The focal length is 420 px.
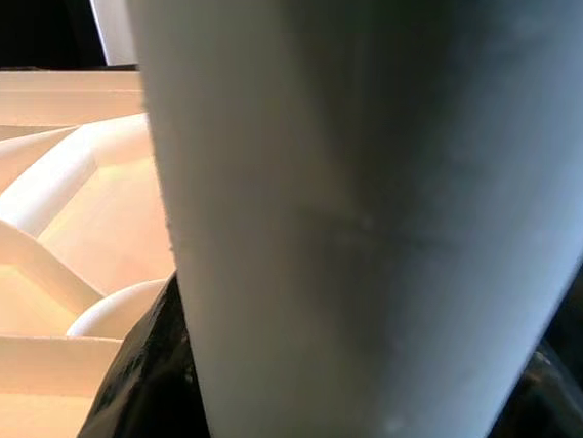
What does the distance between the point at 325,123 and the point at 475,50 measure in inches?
0.59

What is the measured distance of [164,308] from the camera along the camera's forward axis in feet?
0.215

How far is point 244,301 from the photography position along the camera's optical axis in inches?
2.11

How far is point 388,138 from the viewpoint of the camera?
1.61 inches

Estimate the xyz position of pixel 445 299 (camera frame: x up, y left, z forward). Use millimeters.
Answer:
(-9, -18, 50)

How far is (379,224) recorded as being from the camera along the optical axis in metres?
0.045

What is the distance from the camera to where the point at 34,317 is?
15.0 centimetres

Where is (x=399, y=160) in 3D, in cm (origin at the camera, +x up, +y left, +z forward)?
(0.6, -1.1, 4.2)

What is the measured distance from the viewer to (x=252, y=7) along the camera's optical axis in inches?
1.51

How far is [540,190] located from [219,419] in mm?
52

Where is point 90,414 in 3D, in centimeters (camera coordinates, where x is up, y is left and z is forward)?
(-2.9, 3.0, 6.1)

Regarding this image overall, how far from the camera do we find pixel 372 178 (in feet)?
0.141

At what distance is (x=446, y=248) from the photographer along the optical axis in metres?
0.047

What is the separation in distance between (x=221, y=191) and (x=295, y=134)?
0.011 metres

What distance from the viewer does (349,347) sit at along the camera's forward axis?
0.054 m

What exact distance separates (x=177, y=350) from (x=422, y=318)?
0.035 meters

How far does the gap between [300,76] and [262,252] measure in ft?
0.068
